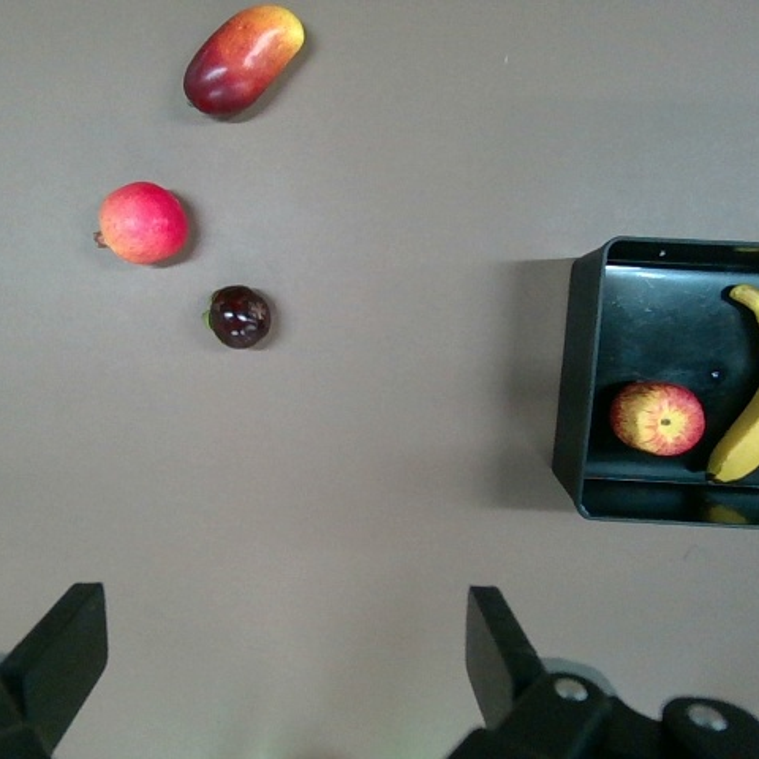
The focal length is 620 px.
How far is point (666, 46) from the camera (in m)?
0.567
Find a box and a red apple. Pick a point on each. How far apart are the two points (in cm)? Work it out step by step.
Box: at (652, 315), depth ≈ 60.1 cm
Red apple: at (146, 228), depth ≈ 55.5 cm
Difference across the image ≈ 49.1 cm
Depth difference = 60.1 - 55.5 = 4.6 cm
Total distance = √(difference across the image² + depth difference²) = √(49.1² + 4.6²) = 49.3 cm
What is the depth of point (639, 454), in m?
0.621
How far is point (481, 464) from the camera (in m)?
0.632
